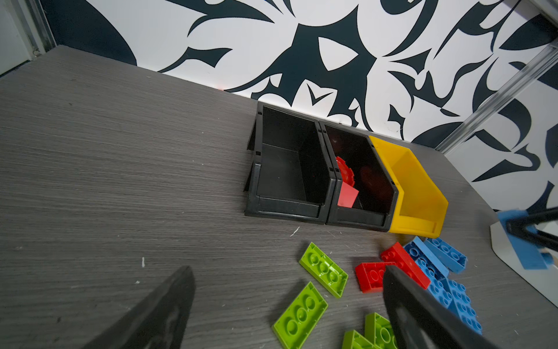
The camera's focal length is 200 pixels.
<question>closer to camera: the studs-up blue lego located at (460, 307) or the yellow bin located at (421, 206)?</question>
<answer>The studs-up blue lego is nearer.</answer>
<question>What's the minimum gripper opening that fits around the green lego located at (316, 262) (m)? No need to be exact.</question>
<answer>I'd estimate 0.03m.</answer>
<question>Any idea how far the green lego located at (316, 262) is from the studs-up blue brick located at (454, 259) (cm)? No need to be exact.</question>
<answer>Best guess: 27cm.</answer>
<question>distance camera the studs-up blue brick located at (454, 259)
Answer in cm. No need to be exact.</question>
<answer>It's 34cm away.</answer>
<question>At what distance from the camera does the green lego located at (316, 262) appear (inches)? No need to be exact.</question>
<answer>Approximately 11in.</answer>
